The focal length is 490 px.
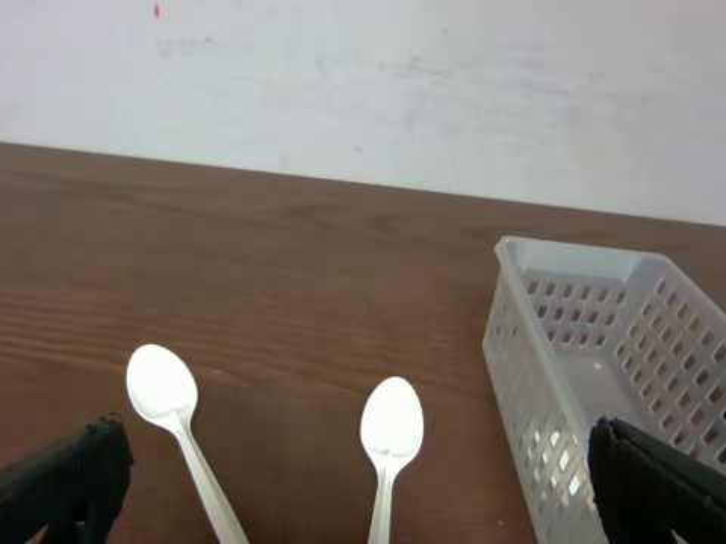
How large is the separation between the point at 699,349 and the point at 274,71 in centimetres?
45.3

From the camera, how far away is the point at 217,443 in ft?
0.915

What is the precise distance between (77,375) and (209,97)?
343 mm

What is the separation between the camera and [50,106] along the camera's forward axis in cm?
53.6

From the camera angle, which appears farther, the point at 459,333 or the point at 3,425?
the point at 459,333

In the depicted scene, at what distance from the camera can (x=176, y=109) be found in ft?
1.768

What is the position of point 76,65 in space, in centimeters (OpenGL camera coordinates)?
(-30.4, 21.9, -51.2)

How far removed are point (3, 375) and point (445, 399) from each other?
0.279 meters

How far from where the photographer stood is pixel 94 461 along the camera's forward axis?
0.277 feet

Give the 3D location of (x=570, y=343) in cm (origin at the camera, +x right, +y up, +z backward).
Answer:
(16.1, -5.6, -38.3)

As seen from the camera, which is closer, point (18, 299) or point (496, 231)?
point (18, 299)

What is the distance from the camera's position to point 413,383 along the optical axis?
342 mm

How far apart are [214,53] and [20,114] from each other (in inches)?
9.33

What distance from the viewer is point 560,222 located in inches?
23.23

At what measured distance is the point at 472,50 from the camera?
513 mm

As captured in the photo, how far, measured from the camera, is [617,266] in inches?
13.71

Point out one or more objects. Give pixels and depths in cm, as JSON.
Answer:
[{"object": "white basket", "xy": [549, 302], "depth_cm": 36.4}]

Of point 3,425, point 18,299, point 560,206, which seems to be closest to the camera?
point 3,425
